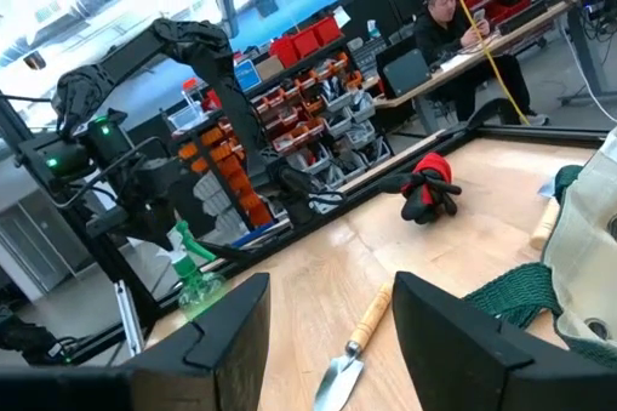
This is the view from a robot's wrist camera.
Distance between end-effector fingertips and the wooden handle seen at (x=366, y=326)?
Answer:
about 12.0 inches
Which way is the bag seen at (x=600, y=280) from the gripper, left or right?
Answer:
right
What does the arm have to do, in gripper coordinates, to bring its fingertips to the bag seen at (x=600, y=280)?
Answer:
4.6 inches right, 0.9 inches down, 1.8 inches forward
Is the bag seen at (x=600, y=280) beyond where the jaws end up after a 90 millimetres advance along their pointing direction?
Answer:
no
